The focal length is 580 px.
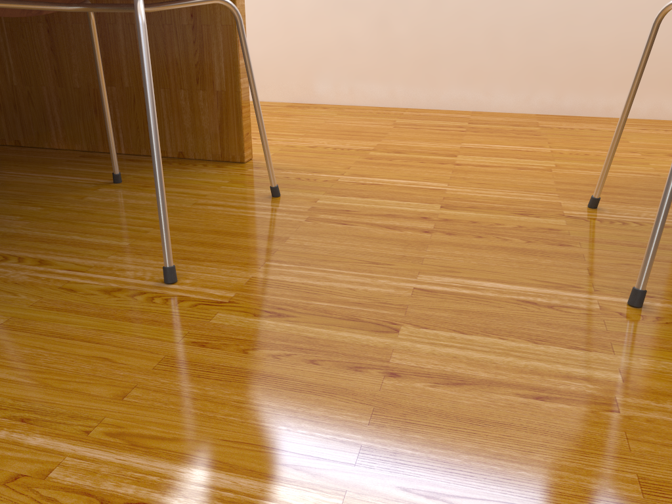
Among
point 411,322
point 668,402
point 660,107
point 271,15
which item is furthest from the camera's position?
point 271,15

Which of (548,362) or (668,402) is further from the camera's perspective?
(548,362)

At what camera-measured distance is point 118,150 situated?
1485mm

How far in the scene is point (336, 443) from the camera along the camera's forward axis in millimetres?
503

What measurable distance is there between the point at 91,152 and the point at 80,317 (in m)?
0.92

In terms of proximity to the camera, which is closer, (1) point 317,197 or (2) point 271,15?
(1) point 317,197

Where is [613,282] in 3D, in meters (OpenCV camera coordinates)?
(0.38, 0.04, 0.80)

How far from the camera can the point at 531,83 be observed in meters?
2.05

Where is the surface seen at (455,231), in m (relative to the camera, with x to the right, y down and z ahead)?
(0.20, -0.03, 0.98)

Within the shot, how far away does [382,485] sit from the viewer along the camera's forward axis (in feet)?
1.51

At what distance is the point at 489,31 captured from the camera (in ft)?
6.64

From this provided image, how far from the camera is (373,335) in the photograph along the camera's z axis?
67cm

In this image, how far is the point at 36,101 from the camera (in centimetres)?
149

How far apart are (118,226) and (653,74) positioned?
1.80 metres

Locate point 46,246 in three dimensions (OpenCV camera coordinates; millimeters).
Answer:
(-455, -9, 915)

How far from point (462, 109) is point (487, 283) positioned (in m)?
1.48

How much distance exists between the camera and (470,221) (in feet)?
3.38

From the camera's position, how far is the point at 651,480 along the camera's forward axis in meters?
0.47

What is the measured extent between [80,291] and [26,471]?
336 mm

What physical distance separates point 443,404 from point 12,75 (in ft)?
4.73

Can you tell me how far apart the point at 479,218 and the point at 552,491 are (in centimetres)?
65

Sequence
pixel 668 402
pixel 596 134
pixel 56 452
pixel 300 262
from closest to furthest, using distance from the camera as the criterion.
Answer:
pixel 56 452 < pixel 668 402 < pixel 300 262 < pixel 596 134

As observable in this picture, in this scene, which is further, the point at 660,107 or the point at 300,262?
the point at 660,107
